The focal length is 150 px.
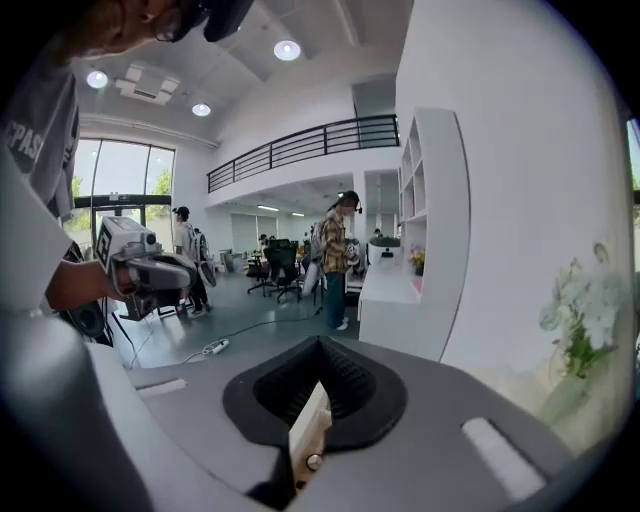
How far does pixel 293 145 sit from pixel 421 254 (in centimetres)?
367.5

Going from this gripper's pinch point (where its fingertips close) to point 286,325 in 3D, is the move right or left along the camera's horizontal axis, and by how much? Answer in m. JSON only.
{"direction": "left", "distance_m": 0.467}

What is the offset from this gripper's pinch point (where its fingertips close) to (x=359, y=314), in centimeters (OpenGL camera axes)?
(24.9, -30.4, -83.2)

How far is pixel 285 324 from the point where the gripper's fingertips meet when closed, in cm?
202.8

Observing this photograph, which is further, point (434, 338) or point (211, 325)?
point (211, 325)

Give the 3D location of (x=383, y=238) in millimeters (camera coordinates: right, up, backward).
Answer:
(898, 310, -2119)

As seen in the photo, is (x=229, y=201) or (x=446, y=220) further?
(x=229, y=201)

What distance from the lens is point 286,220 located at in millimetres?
6540

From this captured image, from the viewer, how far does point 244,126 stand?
3.456 m

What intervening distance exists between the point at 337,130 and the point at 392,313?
11.767ft

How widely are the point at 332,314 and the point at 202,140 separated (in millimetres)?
5965

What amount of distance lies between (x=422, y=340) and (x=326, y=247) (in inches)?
44.96

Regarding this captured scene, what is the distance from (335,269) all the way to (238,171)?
4.443 m

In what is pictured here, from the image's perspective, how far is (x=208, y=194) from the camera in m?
4.369

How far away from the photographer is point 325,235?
152.6cm

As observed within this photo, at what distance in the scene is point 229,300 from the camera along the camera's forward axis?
8.464 feet

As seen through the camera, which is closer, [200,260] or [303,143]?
[200,260]

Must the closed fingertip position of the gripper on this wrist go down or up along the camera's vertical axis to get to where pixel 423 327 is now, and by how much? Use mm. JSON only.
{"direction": "down", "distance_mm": 366}

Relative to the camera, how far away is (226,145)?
12.538 ft

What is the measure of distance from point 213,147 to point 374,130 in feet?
17.205

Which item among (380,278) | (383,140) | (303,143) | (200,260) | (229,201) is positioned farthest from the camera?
(229,201)

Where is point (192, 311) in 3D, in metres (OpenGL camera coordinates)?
(-2.108, -0.843, -1.943)

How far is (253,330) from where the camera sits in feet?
5.750

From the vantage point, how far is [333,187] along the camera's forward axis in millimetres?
3588

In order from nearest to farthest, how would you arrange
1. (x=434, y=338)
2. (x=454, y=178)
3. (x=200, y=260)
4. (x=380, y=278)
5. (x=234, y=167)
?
(x=454, y=178)
(x=434, y=338)
(x=380, y=278)
(x=200, y=260)
(x=234, y=167)

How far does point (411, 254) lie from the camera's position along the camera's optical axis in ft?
4.251

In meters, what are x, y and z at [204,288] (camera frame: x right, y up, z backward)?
(-1.991, -0.488, -2.161)
